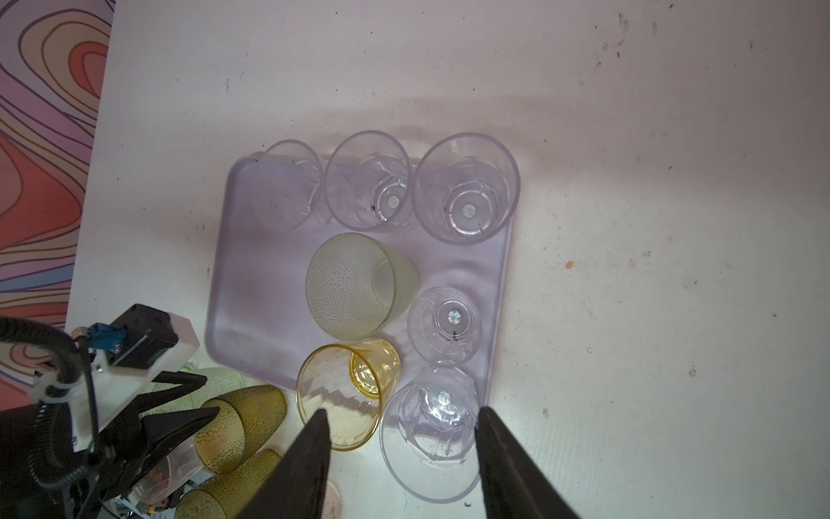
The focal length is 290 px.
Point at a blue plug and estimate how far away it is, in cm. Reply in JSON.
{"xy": [100, 342], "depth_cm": 20.8}
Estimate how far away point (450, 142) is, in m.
0.232
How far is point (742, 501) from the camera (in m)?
0.233
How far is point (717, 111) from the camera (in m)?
0.252
